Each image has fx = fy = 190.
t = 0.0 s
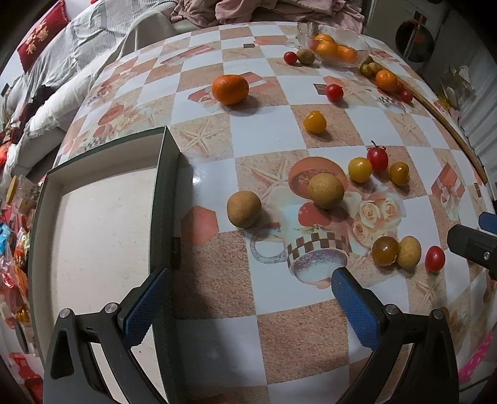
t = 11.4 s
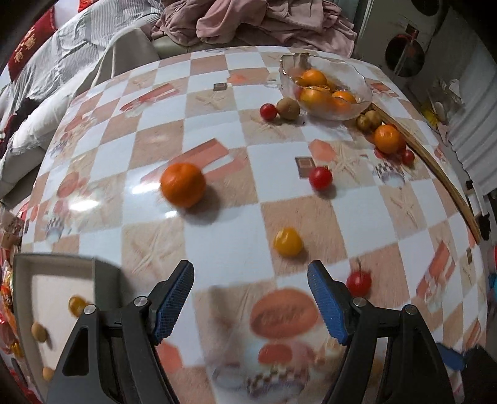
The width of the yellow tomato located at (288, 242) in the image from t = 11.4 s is 0.8 inches.
